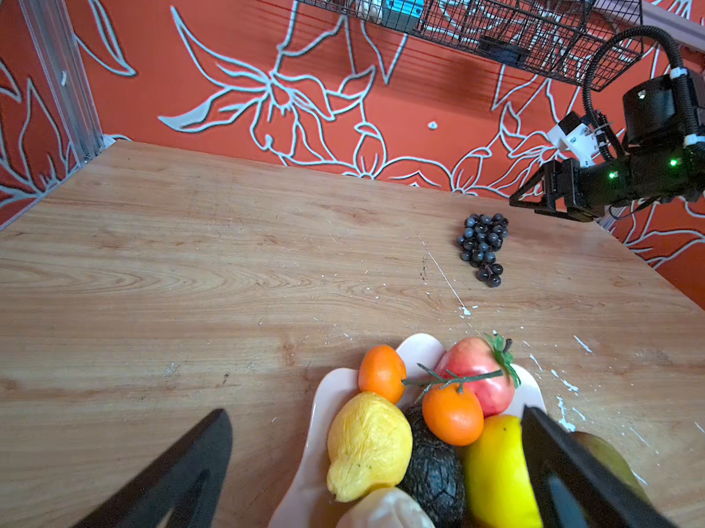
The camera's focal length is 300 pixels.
how far apart the spot at (259, 267) and the spot at (197, 68)
(in centimeters)
36.5
Let me know the depth of the spot at (684, 385). (in centimeters)
38.1
Distance of the spot at (413, 255) relative to the spot at (684, 385) in centimeters?
41.1
